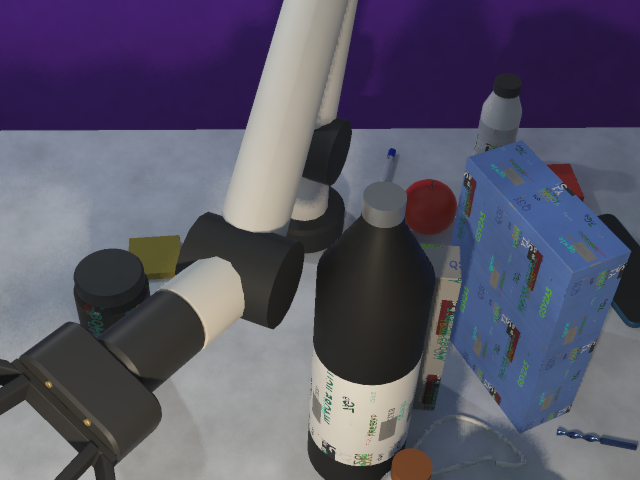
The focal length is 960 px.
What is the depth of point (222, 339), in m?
0.958
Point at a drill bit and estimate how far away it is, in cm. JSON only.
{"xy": [600, 440], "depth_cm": 88.5}
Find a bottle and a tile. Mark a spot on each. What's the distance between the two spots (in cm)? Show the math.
Bottle: pixel (500, 114), depth ≈ 107.4 cm
Tile: pixel (157, 255), depth ≈ 102.2 cm
Offset in the image plane ≈ 40.5 cm
Depth offset = 107.4 - 102.2 = 5.2 cm
Straight-line distance = √(offset in the image plane² + depth offset²) = √(40.5² + 5.2²) = 40.8 cm
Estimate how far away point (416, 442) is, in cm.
87.7
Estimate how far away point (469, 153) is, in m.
1.175
